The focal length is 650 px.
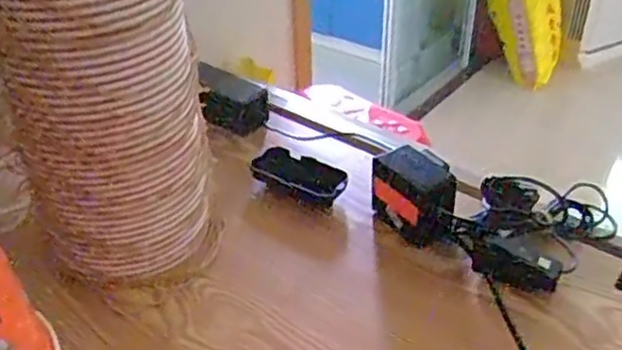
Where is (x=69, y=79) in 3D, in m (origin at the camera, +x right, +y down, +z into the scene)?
(-0.184, -0.073, 0.495)

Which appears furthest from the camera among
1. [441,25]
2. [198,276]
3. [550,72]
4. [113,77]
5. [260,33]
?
[550,72]

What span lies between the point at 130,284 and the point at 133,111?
17.9cm

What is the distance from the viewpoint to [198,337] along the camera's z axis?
0.565 metres

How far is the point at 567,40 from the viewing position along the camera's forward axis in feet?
8.409

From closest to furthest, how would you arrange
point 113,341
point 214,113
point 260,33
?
point 113,341, point 214,113, point 260,33

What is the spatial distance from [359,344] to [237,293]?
0.126m

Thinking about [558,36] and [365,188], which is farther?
[558,36]

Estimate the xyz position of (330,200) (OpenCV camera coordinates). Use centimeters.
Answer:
(2.1, 2.7, 70.1)

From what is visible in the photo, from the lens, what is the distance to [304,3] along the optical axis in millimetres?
1756

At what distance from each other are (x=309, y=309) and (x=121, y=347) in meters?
0.167

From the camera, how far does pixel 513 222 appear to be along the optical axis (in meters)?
0.639

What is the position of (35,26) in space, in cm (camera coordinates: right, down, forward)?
(-20.0, -10.8, 47.1)

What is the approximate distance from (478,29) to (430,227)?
75.46 inches

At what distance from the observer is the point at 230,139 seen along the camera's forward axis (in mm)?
798

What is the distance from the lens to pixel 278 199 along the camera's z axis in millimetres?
706

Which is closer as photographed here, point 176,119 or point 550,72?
point 176,119

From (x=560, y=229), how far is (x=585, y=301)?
0.081 m

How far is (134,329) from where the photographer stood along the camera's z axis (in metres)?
0.573

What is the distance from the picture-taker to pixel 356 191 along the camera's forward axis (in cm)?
71.3

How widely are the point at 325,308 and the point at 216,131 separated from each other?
0.293m

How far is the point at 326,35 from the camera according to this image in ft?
9.388

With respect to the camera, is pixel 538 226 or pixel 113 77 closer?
pixel 113 77
